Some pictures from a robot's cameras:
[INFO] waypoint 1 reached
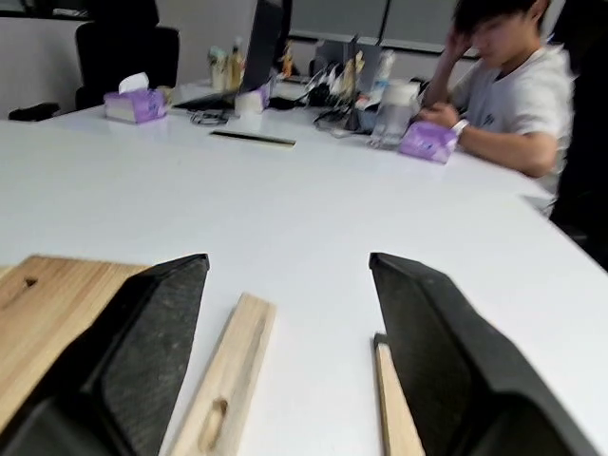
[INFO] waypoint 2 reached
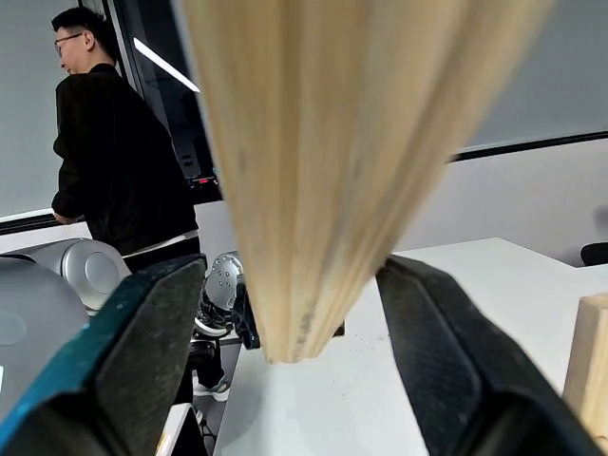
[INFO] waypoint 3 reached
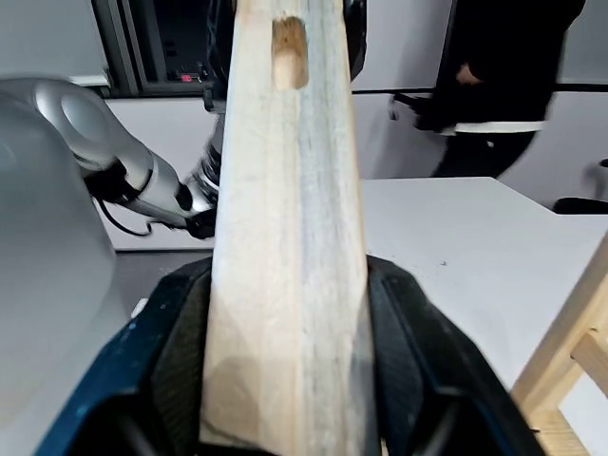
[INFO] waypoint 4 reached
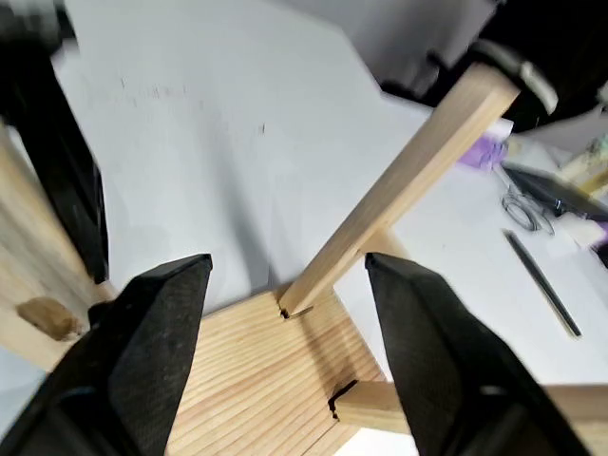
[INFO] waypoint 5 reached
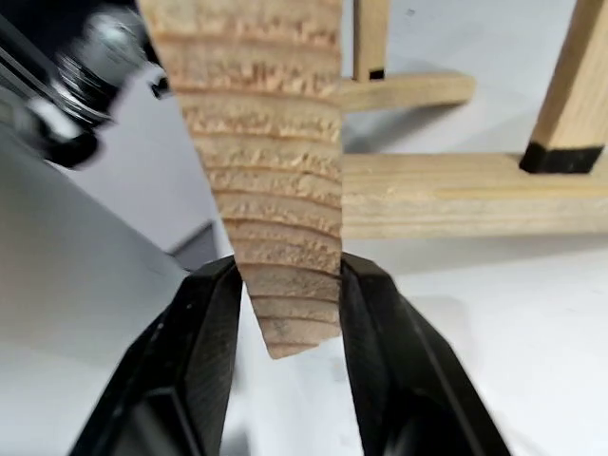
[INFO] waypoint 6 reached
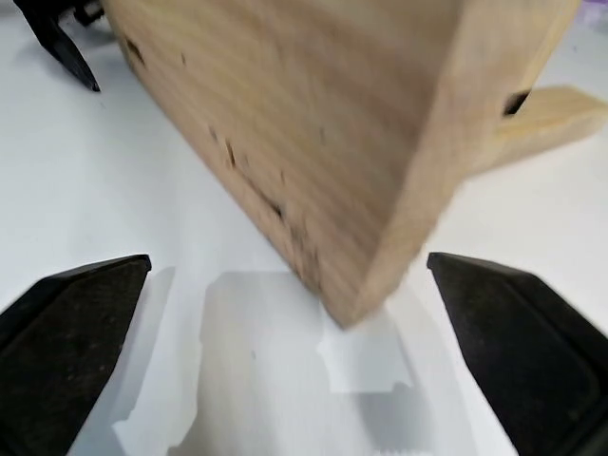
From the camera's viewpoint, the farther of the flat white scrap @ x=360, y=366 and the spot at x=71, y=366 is the flat white scrap @ x=360, y=366.
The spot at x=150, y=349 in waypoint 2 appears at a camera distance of 0.066 metres.
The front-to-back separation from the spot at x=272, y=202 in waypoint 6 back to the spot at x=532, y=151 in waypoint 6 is 0.078 metres.
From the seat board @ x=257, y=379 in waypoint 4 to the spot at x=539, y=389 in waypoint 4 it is 0.194 metres.
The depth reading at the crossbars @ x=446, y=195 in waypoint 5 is 0.121 metres.
